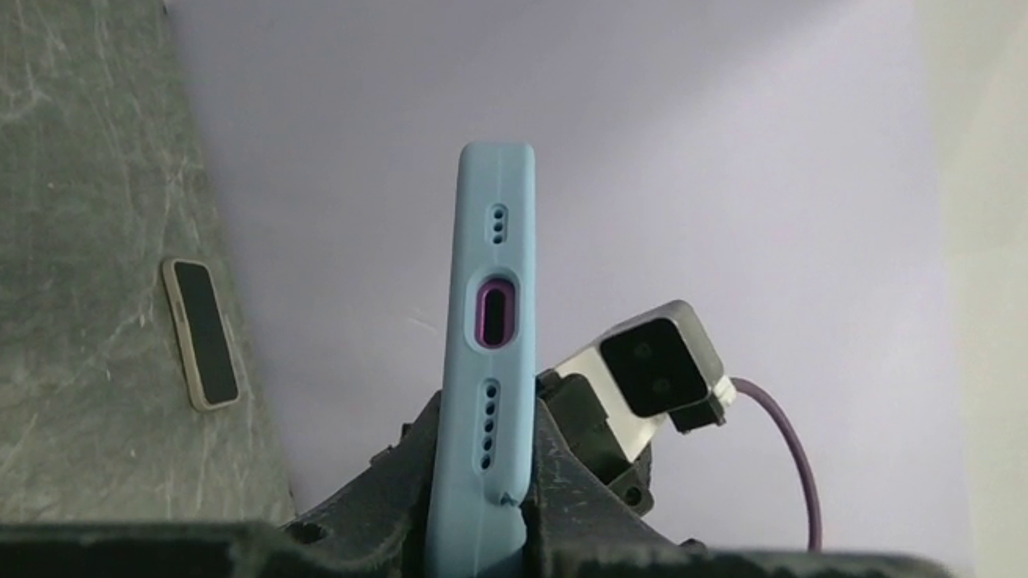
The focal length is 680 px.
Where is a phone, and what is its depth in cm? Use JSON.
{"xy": [190, 289], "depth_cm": 67.8}
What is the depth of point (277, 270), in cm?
85.4
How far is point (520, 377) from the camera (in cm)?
9.0
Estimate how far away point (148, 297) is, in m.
0.620
